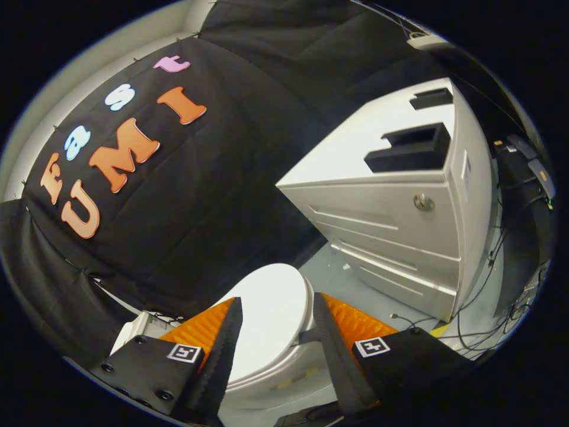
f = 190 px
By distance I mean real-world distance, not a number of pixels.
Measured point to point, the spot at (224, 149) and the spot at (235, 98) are 34 centimetres apart.
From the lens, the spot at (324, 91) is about 92 centimetres away.
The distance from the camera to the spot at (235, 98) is 85 centimetres.
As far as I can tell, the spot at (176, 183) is 86 centimetres from the camera.
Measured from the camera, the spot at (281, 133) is 100 centimetres away.
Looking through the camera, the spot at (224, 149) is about 91 centimetres away.
